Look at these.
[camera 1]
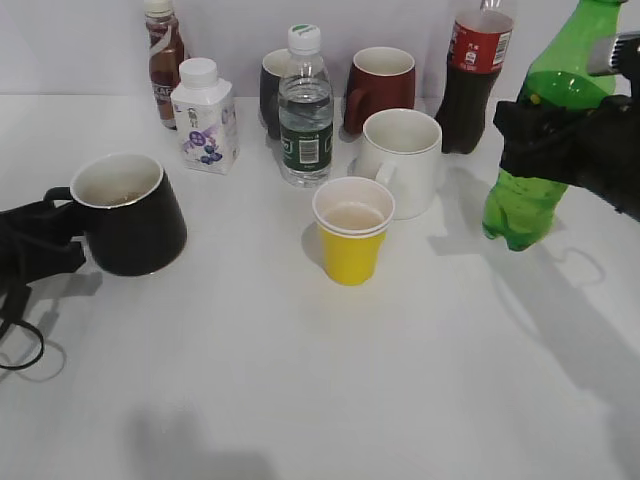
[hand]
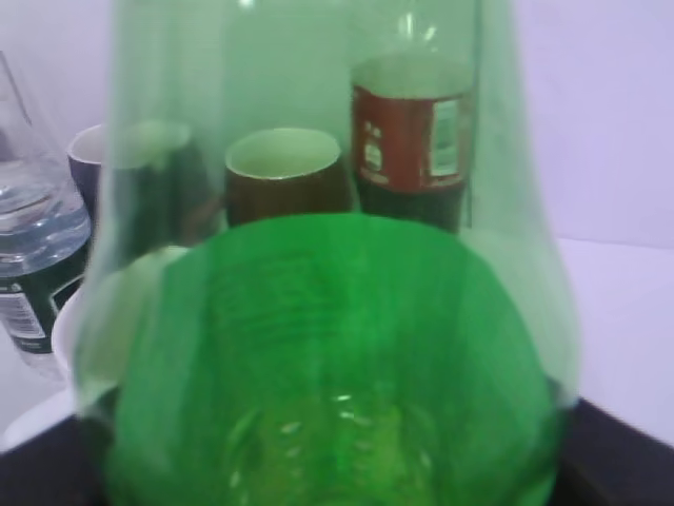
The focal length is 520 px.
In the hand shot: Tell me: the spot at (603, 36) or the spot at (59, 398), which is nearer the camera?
The spot at (59, 398)
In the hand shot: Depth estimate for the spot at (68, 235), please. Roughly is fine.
264 millimetres
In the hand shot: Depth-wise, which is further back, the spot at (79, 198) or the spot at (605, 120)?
The spot at (605, 120)
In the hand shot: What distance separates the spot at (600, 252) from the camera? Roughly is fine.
378 millimetres
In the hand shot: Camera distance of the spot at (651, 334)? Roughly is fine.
314 millimetres
